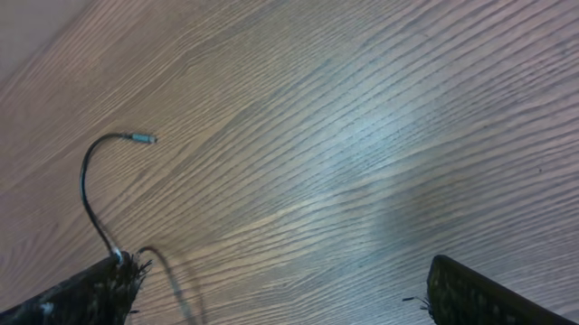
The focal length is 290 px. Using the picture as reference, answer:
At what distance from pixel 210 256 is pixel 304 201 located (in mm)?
135

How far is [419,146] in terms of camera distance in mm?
271

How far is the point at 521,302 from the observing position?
0.063 m

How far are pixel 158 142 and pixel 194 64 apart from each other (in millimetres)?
107

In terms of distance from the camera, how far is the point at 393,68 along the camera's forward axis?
27.9 cm

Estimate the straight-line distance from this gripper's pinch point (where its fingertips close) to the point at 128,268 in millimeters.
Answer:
47

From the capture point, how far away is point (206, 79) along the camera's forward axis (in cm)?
34.7

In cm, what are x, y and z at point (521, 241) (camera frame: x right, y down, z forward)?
(19.8, 6.8, 24.5)

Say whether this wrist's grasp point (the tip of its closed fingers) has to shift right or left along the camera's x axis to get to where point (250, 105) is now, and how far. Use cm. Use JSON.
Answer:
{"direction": "left", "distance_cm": 4.1}

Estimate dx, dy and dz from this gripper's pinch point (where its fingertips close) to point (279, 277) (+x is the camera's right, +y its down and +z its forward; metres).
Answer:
(-0.008, 0.091, 0.222)

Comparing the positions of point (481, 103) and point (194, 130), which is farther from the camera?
point (194, 130)

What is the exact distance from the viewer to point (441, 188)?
0.264m

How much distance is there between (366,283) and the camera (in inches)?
11.27

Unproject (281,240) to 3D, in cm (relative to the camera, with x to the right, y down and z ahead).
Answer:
(-0.5, 8.5, 31.5)

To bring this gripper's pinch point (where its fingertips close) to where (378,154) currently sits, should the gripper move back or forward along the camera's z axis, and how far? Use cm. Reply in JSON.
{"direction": "forward", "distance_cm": 18.8}

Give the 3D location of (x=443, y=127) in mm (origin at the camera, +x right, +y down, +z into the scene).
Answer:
(142, -30, 264)

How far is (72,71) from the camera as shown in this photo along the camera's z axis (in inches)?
16.64

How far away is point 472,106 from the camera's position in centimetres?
25.6

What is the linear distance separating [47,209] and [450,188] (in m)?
0.542

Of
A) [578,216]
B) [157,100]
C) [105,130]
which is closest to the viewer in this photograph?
[578,216]

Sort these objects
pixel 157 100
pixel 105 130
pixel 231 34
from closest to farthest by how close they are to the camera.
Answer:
pixel 231 34 < pixel 157 100 < pixel 105 130

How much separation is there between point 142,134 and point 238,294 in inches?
9.18

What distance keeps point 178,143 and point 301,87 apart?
0.167 meters

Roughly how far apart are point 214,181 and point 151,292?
6.78 inches

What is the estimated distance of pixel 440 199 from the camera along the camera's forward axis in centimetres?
26.5

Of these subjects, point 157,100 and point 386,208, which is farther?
point 157,100
